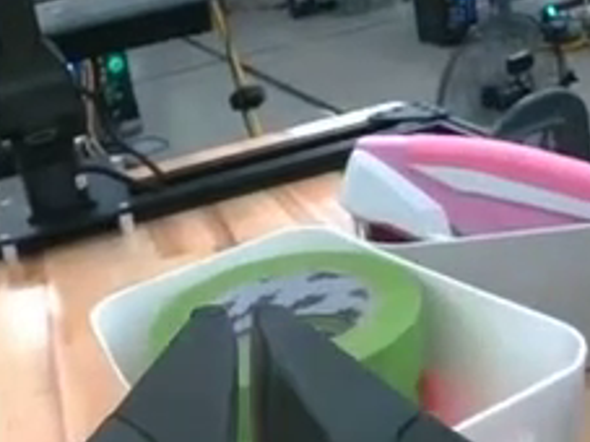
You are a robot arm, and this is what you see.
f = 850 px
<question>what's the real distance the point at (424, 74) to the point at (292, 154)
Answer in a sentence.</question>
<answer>I'd say 3691 millimeters.</answer>
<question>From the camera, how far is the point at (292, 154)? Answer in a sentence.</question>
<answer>I'd say 820 millimeters.</answer>
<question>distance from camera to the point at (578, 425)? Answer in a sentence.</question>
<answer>It's 313 millimeters away.</answer>
